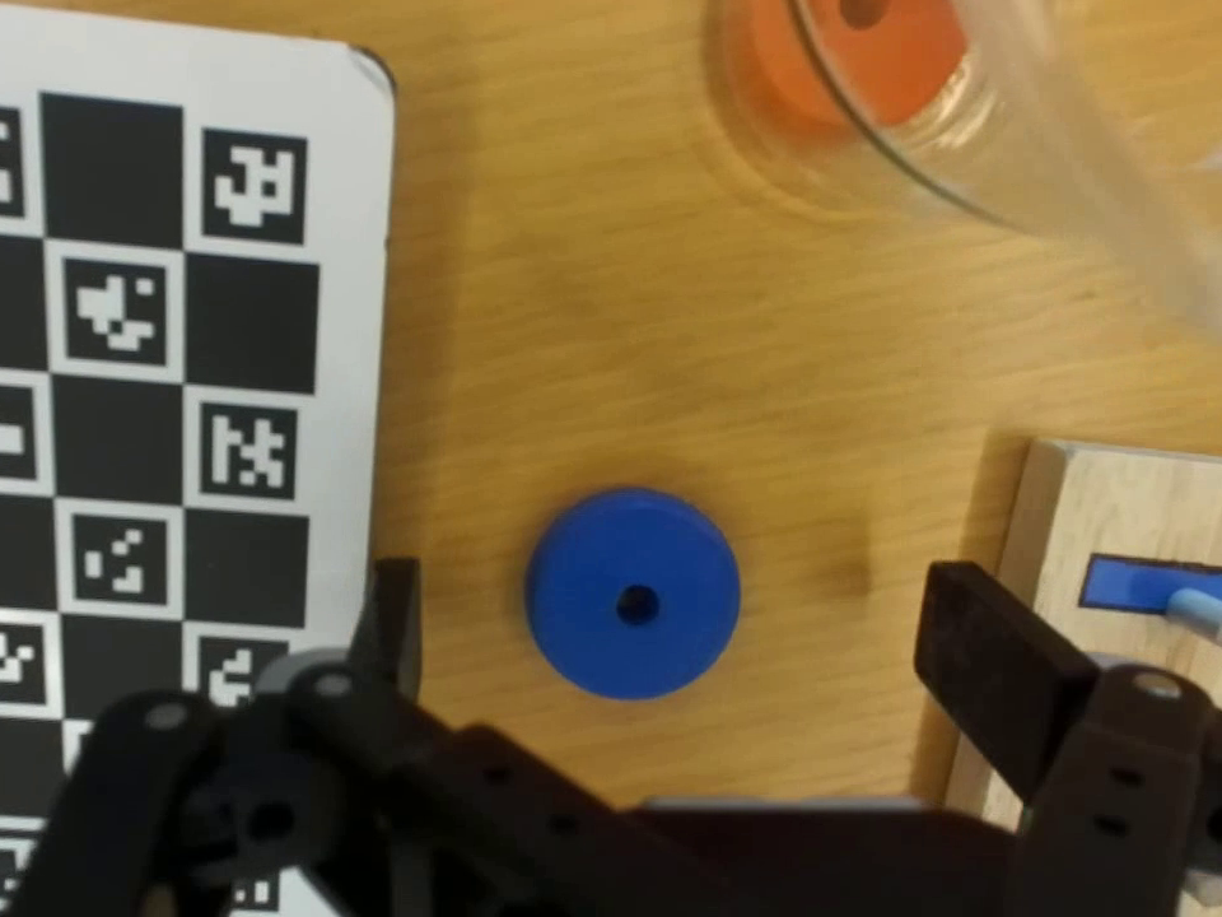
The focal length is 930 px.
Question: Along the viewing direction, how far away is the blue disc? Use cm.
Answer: around 16 centimetres

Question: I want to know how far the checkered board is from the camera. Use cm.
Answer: around 15 centimetres

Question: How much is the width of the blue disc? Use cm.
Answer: around 4 centimetres

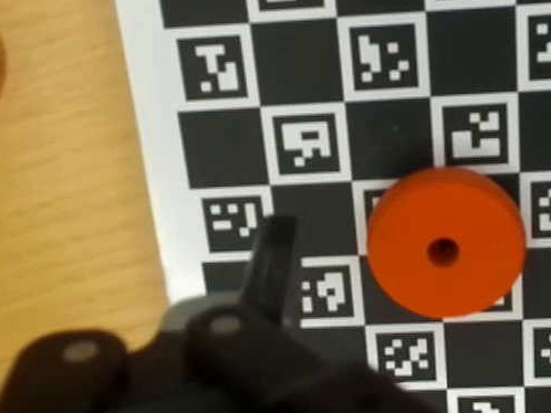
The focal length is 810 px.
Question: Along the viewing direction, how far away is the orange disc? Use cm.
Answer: around 19 centimetres

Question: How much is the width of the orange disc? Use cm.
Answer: around 4 centimetres

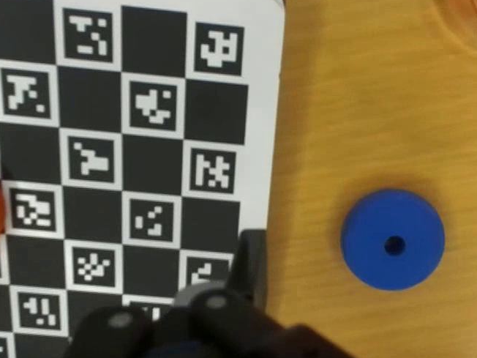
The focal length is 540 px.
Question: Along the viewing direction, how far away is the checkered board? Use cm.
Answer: around 18 centimetres

